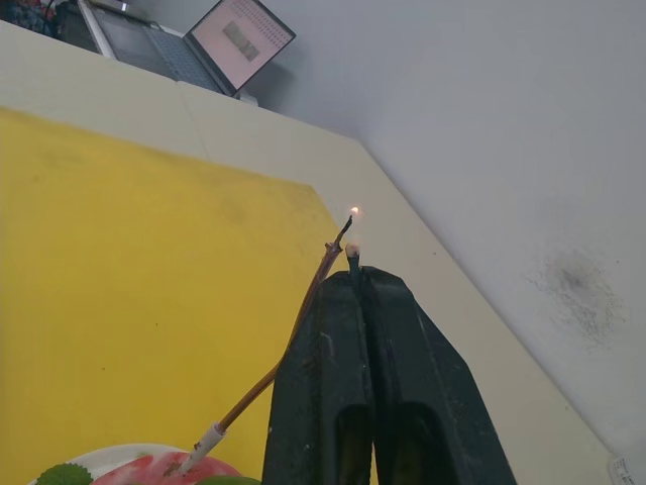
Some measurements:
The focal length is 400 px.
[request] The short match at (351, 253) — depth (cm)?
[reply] Approximately 9.6 centimeters.
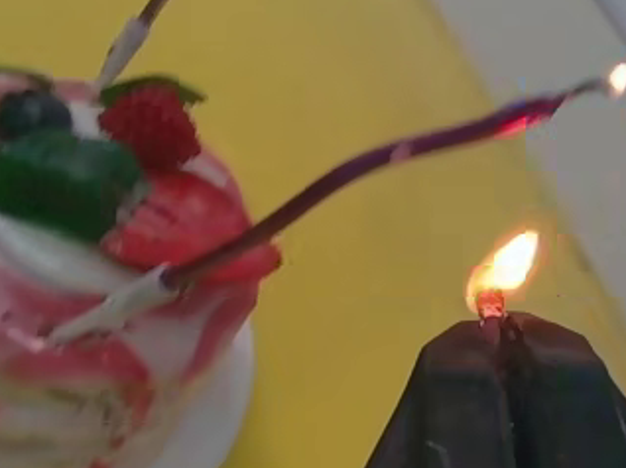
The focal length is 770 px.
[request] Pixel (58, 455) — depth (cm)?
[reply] Approximately 17.6 centimeters.
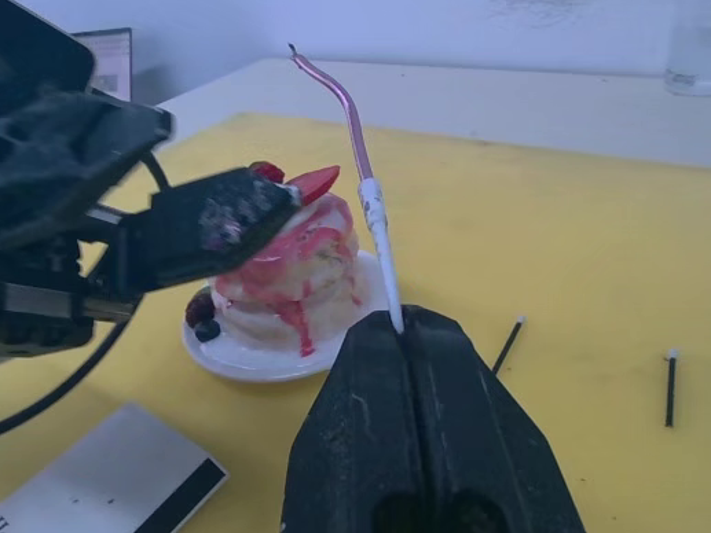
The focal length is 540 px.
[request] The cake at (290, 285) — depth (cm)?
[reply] Approximately 25.5 centimeters.
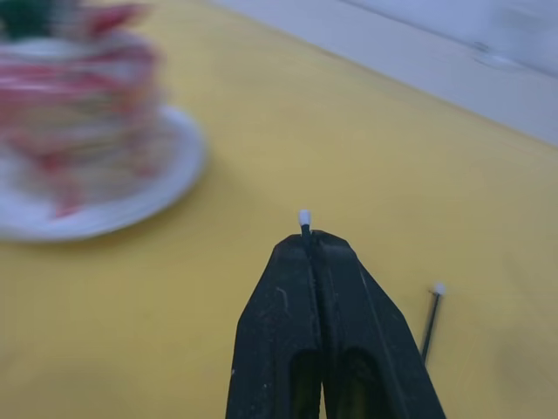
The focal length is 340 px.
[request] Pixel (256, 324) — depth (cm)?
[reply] Approximately 6.4 centimeters.
